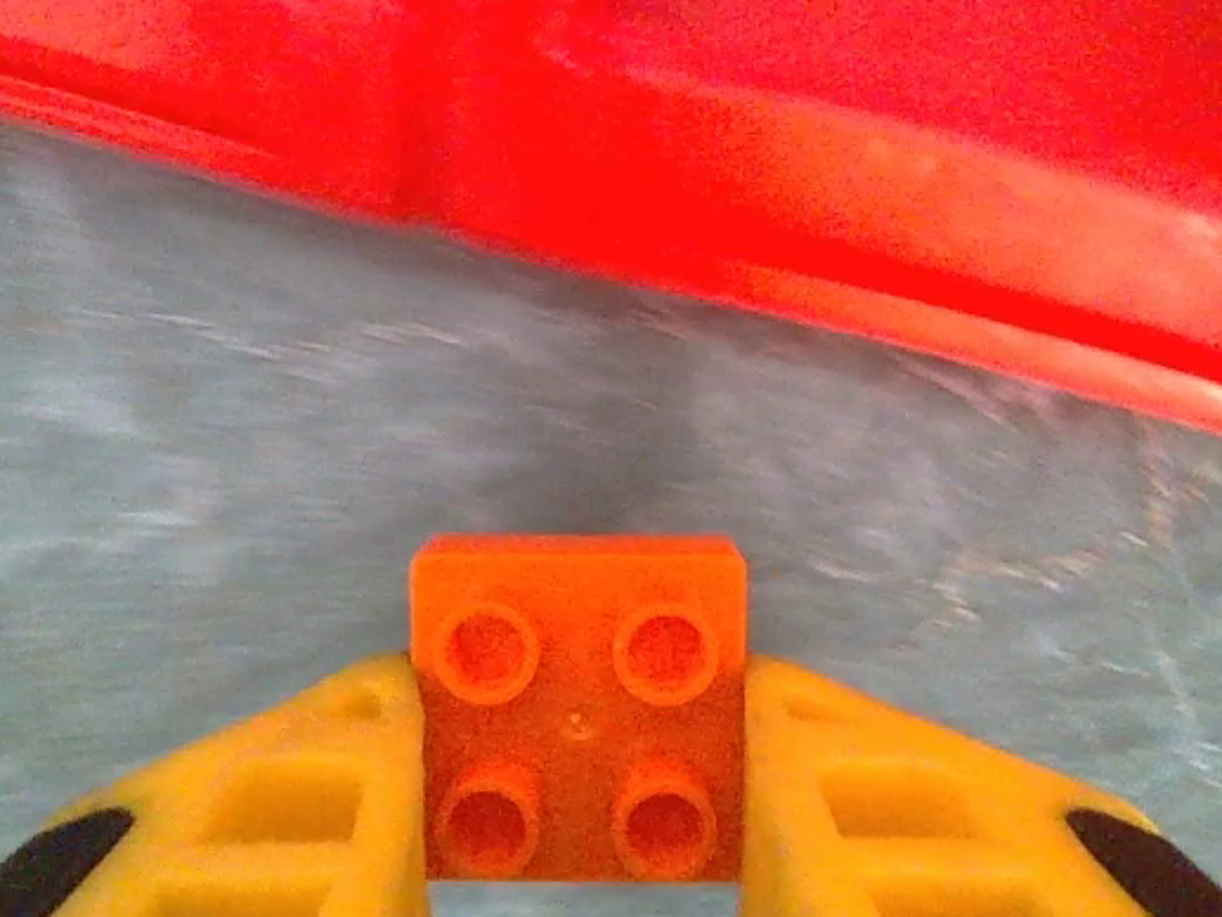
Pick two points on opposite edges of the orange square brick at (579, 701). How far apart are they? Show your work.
Physical span ≈ 3.2 cm
Endpoints: (579, 540), (579, 880)
Span in the image = 880 - 540 = 340 px
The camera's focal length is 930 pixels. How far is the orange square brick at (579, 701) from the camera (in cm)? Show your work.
Depth = focal length * physical span / span in the image = 930 * 3.2 / 340 = 8.8 cm
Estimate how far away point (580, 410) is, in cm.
13.1
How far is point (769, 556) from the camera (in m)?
0.130
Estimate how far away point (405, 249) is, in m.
0.131
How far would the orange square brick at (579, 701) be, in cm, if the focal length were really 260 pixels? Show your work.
Depth = focal length * physical span / span in the image = 260 * 3.2 / 340 = 2.4 cm
